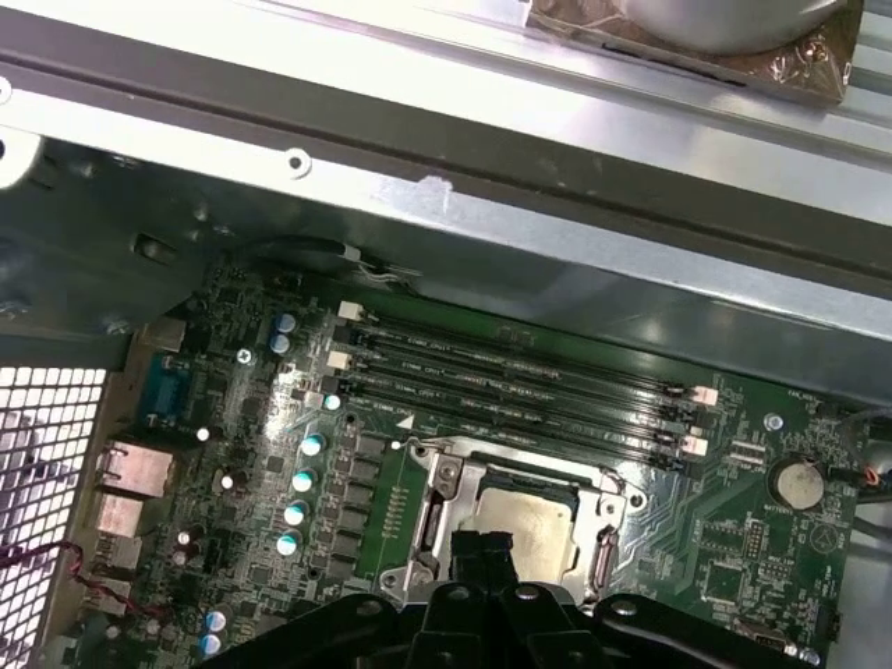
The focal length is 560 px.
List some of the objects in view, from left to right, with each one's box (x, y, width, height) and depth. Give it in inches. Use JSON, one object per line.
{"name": "dark red cable", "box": [0, 541, 167, 78], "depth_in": 8.0}
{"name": "green computer motherboard", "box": [89, 265, 767, 404], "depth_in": 9.2}
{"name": "blue silver capacitor", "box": [198, 634, 24, 24], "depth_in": 8.6}
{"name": "blue silver capacitor", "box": [269, 333, 21, 22], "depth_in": 8.9}
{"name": "blue silver capacitor", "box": [275, 314, 22, 20], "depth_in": 9.0}
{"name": "black memory slot", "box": [350, 374, 311, 82], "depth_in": 9.2}
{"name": "black memory slot", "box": [362, 344, 308, 87], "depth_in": 9.3}
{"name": "black memory slot", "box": [364, 362, 295, 78], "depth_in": 9.2}
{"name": "black memory slot", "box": [369, 330, 297, 81], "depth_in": 9.3}
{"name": "silver round metal object", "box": [514, 585, 25, 16], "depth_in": 4.5}
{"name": "silver round metal object", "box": [612, 599, 25, 18], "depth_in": 4.2}
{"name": "silver round metal object", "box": [764, 413, 21, 19], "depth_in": 9.3}
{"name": "silver round metal object", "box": [774, 460, 51, 52], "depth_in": 9.1}

